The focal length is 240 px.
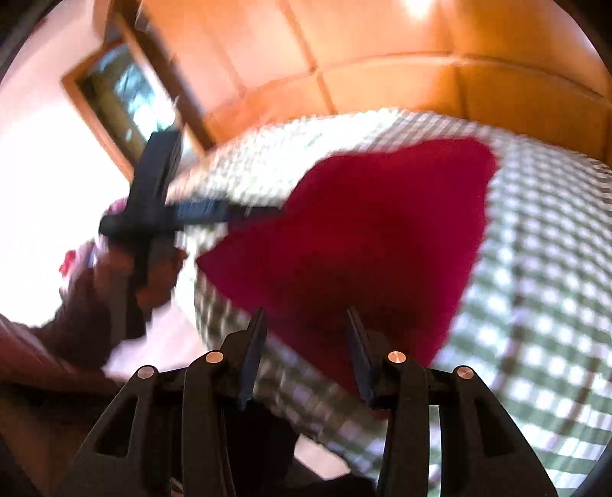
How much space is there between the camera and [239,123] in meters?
0.96

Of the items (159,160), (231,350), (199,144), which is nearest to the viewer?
(231,350)

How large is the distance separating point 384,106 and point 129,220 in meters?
0.63

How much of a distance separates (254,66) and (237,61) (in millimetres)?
94

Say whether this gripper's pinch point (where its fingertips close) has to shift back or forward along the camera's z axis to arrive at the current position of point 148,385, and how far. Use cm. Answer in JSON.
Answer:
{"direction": "back", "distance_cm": 7.4}

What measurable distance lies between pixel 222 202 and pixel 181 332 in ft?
4.27

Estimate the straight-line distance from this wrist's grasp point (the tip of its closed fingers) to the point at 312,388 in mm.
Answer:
78

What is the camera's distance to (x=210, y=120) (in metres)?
1.08

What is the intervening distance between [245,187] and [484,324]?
0.46 m

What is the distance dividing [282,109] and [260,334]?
0.87m

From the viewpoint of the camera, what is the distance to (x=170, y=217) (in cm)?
15.5

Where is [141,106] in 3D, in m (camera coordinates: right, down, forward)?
(-1.803, -1.637, 1.712)

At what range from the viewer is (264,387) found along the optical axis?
0.618 feet

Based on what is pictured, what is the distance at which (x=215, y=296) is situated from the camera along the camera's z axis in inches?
11.41

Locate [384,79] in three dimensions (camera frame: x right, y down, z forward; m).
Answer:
(0.195, -0.444, 0.450)

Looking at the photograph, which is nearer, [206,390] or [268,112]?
[206,390]

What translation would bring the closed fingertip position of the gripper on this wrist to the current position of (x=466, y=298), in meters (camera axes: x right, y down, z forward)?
(0.129, -0.002, 0.030)

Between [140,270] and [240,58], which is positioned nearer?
[140,270]

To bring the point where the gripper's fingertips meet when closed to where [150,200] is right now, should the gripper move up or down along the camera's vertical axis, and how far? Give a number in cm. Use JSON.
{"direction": "up", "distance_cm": 8.0}

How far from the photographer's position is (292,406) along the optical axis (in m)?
0.17

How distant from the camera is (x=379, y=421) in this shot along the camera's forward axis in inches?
5.16

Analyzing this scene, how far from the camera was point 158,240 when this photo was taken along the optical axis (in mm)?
177

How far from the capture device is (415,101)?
0.45 metres

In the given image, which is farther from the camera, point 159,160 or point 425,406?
point 159,160

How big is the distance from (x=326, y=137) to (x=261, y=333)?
470mm

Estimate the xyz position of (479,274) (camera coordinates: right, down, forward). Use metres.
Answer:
(0.150, 0.016, 0.166)

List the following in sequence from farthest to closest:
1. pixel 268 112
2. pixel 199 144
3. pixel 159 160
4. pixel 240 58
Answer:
1. pixel 199 144
2. pixel 268 112
3. pixel 240 58
4. pixel 159 160
